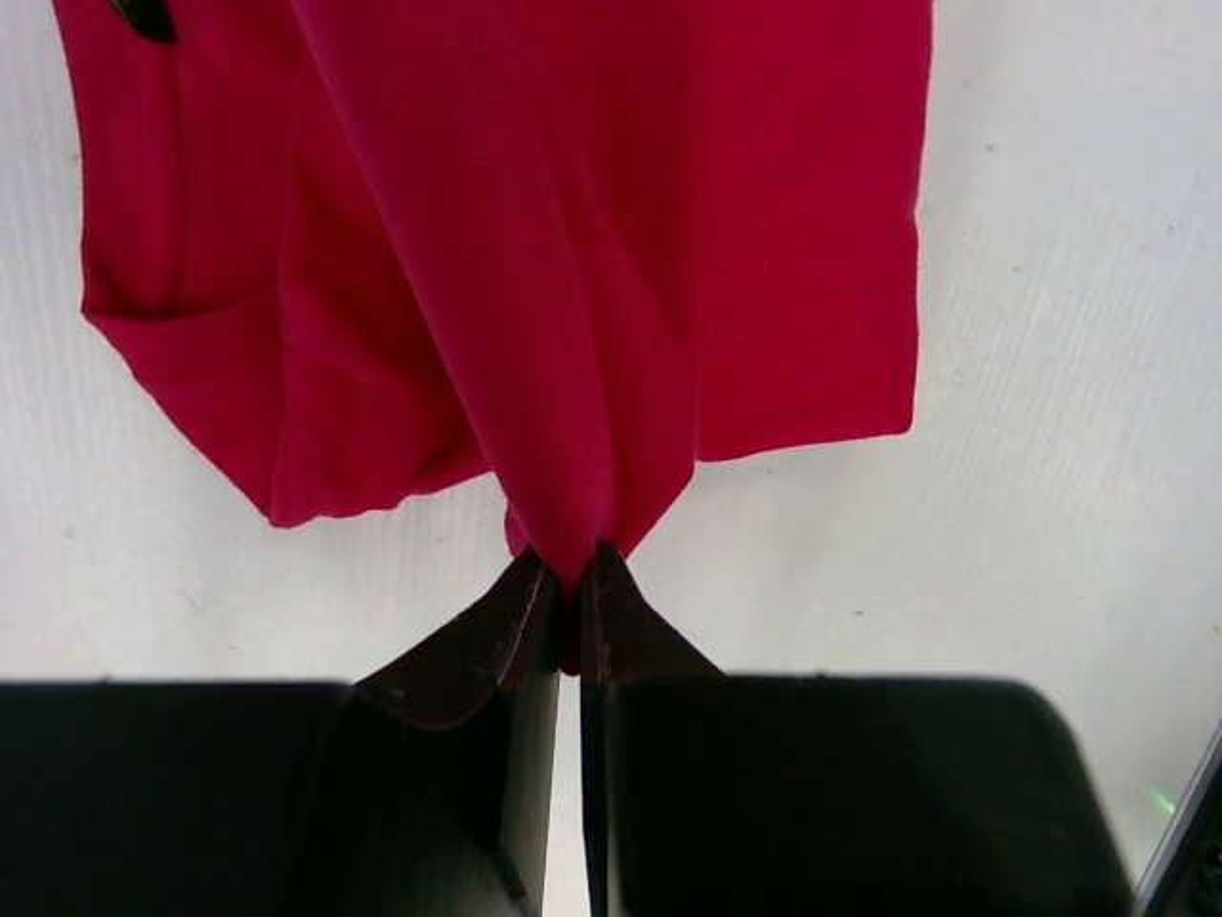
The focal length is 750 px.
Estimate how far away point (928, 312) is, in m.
0.241
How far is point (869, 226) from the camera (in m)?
0.207
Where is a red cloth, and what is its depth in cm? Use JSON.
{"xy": [363, 224], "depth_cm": 19.1}
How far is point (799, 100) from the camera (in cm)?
19.1
